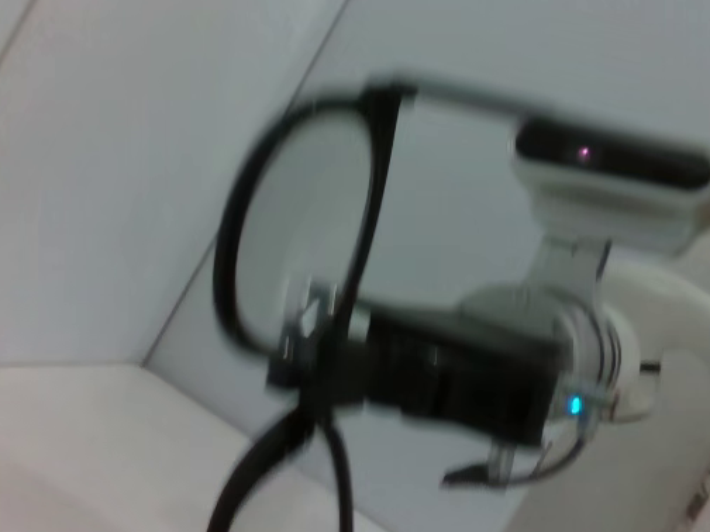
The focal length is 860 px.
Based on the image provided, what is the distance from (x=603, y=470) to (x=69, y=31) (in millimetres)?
1332

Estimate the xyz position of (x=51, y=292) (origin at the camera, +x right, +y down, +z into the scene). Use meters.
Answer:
(-0.232, 0.020, 0.661)

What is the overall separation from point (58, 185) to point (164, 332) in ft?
0.973

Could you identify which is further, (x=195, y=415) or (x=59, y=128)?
(x=195, y=415)

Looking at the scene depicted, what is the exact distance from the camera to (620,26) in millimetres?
792

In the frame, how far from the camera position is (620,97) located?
78.6 cm

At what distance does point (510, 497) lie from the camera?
78.1 cm

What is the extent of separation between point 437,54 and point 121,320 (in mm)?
390

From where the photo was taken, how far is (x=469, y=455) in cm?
79.1

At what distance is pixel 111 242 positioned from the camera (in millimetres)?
701

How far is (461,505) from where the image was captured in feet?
2.589

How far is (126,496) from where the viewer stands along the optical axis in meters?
0.572

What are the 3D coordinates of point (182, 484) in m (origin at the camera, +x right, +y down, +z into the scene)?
(-0.128, 0.162, 0.640)

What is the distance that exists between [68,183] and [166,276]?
225 mm

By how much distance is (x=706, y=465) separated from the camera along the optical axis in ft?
5.488

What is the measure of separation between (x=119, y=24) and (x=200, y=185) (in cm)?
23.0

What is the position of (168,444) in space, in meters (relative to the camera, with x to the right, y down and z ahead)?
(-0.152, 0.145, 0.702)

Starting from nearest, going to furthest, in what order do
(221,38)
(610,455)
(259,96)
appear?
(221,38), (259,96), (610,455)

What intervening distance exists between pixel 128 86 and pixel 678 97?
480 mm

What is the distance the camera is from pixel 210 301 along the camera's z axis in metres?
0.861

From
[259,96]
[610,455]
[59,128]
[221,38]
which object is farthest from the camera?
[610,455]

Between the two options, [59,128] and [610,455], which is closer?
[59,128]

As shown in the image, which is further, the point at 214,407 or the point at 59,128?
the point at 214,407
